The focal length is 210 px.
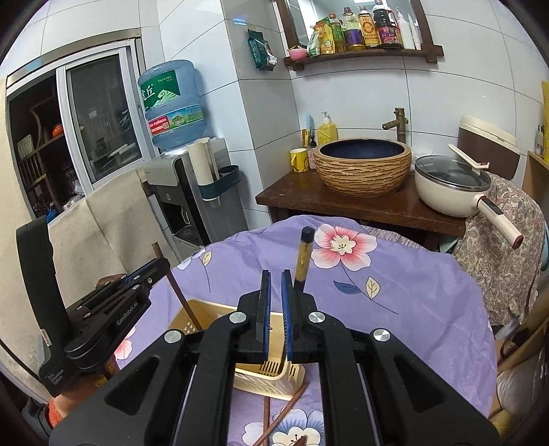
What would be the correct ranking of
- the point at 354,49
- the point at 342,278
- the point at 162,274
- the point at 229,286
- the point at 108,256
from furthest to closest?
the point at 108,256 → the point at 354,49 → the point at 229,286 → the point at 342,278 → the point at 162,274

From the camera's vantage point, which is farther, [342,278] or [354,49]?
[354,49]

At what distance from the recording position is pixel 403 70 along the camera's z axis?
619mm

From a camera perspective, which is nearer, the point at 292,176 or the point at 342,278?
the point at 342,278

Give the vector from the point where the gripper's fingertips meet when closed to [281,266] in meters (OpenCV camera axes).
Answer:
(0.015, 0.065, 0.343)

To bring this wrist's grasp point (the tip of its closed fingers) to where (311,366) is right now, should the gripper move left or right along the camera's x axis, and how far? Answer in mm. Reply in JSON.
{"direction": "right", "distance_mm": 57}

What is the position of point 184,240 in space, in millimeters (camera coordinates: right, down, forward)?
(-457, 97, 1004)

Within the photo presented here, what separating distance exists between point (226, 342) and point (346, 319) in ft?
1.074

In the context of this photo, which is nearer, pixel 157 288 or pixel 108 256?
pixel 157 288

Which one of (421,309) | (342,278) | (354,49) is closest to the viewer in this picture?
(421,309)

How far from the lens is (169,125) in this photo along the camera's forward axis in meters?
0.708

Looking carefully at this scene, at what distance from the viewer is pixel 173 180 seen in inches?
29.60

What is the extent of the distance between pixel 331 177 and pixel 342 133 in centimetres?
43.3

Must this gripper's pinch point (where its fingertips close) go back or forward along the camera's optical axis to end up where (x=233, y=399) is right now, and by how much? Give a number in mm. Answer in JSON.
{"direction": "forward", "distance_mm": 104}

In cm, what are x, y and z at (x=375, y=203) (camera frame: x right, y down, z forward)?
(33.2, -5.6, 63.3)

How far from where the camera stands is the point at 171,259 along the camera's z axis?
1113 mm

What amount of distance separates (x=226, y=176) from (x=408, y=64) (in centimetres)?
95.8

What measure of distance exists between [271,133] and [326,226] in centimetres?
57.5

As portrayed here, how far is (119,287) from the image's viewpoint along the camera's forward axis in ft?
0.515

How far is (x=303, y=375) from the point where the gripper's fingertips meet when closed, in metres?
0.235

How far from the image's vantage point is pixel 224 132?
0.867m

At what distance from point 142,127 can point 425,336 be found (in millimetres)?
1308

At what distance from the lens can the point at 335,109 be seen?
0.920 metres

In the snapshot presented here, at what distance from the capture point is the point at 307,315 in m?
0.079

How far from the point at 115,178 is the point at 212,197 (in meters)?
0.531

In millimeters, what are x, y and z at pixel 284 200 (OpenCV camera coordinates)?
(37, -78, 796)

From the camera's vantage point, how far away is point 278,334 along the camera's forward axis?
0.222 metres
